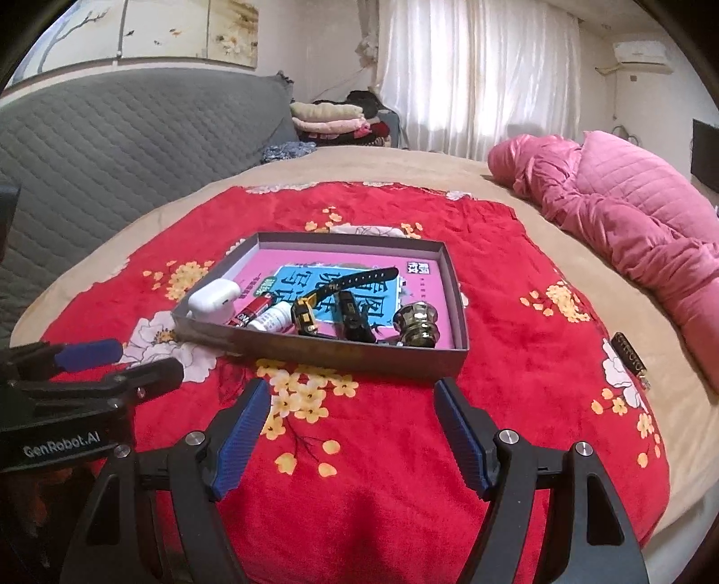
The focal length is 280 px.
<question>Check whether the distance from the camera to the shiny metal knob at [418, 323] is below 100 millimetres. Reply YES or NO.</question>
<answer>NO</answer>
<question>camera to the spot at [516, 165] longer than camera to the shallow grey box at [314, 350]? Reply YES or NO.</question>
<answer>YES</answer>
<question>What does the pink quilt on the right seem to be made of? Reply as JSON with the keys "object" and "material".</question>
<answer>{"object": "pink quilt", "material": "fabric"}</answer>
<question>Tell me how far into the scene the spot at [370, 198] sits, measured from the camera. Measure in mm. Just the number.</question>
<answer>601</answer>
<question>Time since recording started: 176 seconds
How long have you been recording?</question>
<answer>176 seconds</answer>
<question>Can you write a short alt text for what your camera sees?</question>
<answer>A robot's gripper fingers in front of a shallow tray of small items on a bed with a red floral cloth.</answer>
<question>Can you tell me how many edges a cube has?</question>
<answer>A cube has 12 edges.</answer>
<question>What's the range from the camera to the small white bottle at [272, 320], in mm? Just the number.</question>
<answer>259</answer>
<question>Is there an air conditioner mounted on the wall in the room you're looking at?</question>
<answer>Yes, there's a white air conditioner high on the wall at the right.</answer>
